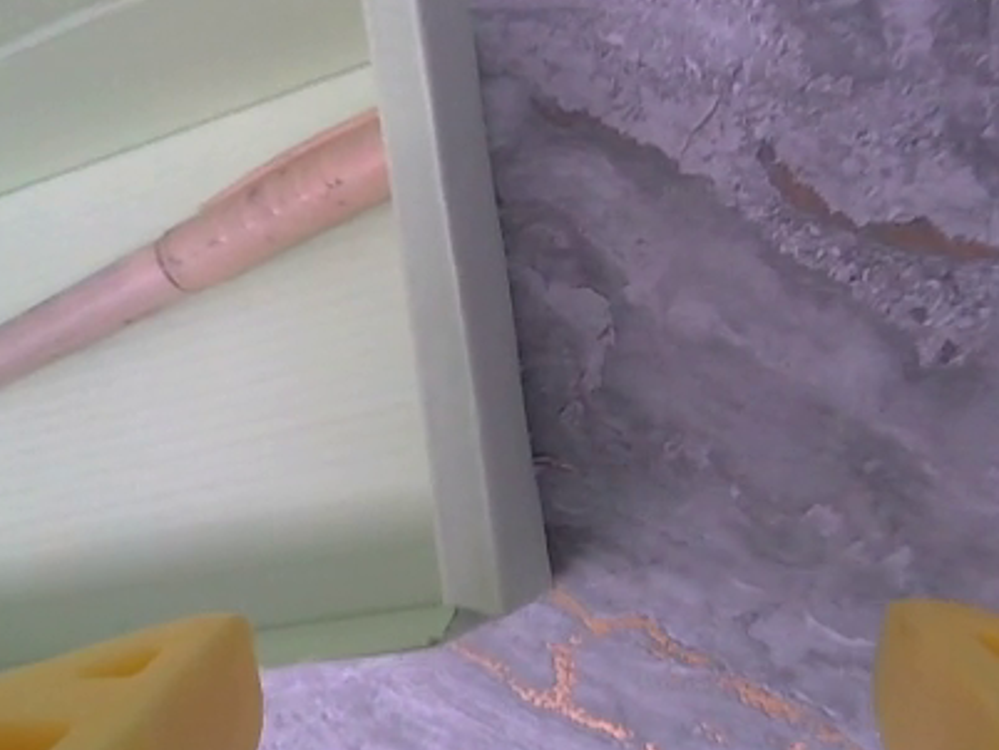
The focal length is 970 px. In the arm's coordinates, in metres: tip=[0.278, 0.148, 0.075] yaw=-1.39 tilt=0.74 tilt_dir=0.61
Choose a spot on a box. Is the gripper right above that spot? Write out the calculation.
Box: at (63, 1)
Spot straight below the gripper: (706, 595)
Error right in the image: about -0.079 m
Error up in the image: about 0.088 m
Image right, in the arm's axes = (cos(yaw), sin(yaw)) = (cos(-1.39), sin(-1.39)) = (0.180, -0.984)
Image up, in the arm's axes = (-sin(yaw), cos(yaw)) = (0.984, 0.180)
Move = error right * image right + error up * image up = -0.079 * (0.180, -0.984) + 0.088 * (0.984, 0.180) = (0.072, 0.094) m
Goal = tip + move = (0.278, 0.148) + (0.072, 0.094) = (0.350, 0.242) m
Length of the move = sqrt(0.072^2 + 0.094^2) = 0.118 m
Lined up (within 0.02 m)? 0.118 >= 0.02, so no
